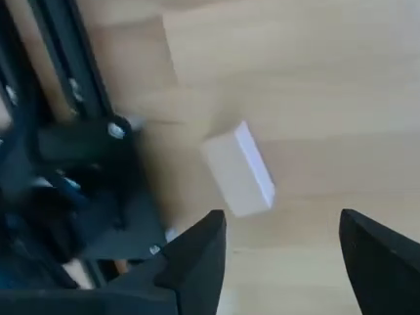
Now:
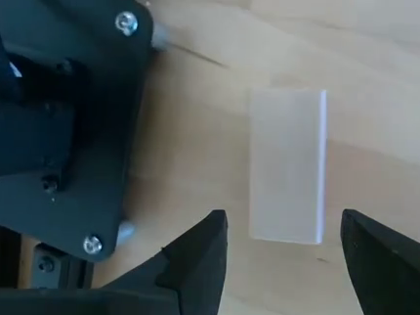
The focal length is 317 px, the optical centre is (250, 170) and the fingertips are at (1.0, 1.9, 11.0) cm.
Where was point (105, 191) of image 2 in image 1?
[148, 221]
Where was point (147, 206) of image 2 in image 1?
[176, 216]
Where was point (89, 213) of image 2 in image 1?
[145, 234]
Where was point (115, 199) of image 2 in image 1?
[155, 221]
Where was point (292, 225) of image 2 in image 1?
[252, 204]
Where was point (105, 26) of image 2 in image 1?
[105, 137]
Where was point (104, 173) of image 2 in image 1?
[143, 212]
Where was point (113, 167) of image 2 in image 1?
[146, 207]
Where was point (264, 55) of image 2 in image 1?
[201, 109]
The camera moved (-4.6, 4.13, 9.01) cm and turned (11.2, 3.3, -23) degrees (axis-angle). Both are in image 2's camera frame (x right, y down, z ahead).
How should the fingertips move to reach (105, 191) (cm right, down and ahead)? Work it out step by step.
In image 1: (148, 221)
Lens distortion: small
Without the rotation = (148, 221) rotated by (-11.2, -3.3, 23) degrees = (98, 236)
Shift in y = 236 - 191 = 45 px
Pixels from centre = 236 - 170 = 66 px
Depth = (focal length * move down - pixels from centre * move ahead) / shift = (317 * 4.13 - 66 * 9.01) / 45 = (1309.21 - 594.66) / 45 = 714.55 / 45 = 15.9 cm
Right of the camera = (x - centre x) * depth / focal length = (105 - 250) * 15.9 / 317 = -7.3 cm
Down from the camera = (y - centre y) * depth / focal length = (191 - 170) * 15.9 / 317 = 1.1 cm
From the fingertips = (right, down, depth) - fingertips = (-7.3, 1.1, 15.9) - (1.0, 1.9, 11.0) = (-8.3, -0.8, 4.9) cm
If I closed now, would that point be between the fingertips? no
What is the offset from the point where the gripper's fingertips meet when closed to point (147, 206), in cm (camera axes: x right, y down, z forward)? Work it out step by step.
In image 1: (176, 216)
Lens distortion: small
Without the rotation = (176, 216) rotated by (-11.2, -3.3, 23) degrees = (128, 243)
Shift in y = 243 - 206 = 37 px
Pixels from centre = 243 - 170 = 73 px
Depth = (focal length * move down - pixels from centre * move ahead) / shift = (317 * 4.13 - 73 * 9.01) / 37 = (1309.21 - 657.73) / 37 = 651.48 / 37 = 17.6 cm
Right of the camera = (x - centre x) * depth / focal length = (147 - 250) * 17.6 / 317 = -5.7 cm
Down from the camera = (y - centre y) * depth / focal length = (206 - 170) * 17.6 / 317 = 2.0 cm
From the fingertips = (right, down, depth) - fingertips = (-5.7, 2.0, 17.6) - (1.0, 1.9, 11.0) = (-6.7, 0.1, 6.6) cm
If I closed now, would that point be between the fingertips? no
